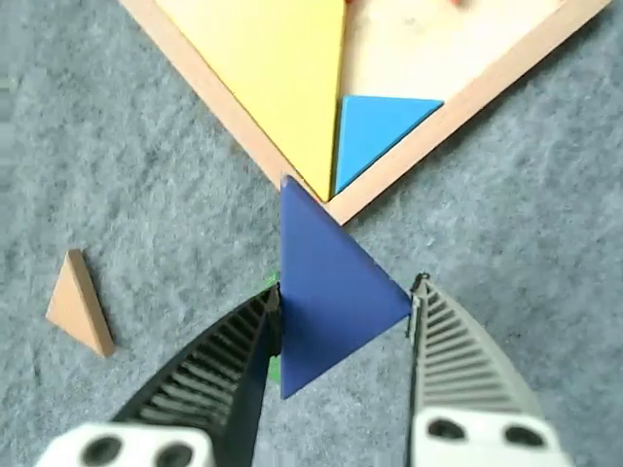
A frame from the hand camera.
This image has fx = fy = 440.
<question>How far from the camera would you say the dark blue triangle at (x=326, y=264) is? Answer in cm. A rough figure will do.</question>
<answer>The camera is 12 centimetres from the dark blue triangle at (x=326, y=264).</answer>
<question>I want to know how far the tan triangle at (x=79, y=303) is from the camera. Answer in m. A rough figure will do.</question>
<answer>Close to 0.19 metres.</answer>
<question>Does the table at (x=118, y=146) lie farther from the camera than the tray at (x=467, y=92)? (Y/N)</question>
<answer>Y</answer>
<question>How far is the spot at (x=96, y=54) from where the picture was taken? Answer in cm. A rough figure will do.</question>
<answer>17 centimetres or so.</answer>
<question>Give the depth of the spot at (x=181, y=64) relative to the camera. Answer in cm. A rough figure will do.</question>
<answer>16 centimetres or so.</answer>
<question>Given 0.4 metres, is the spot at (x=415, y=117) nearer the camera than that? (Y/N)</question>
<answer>Y</answer>
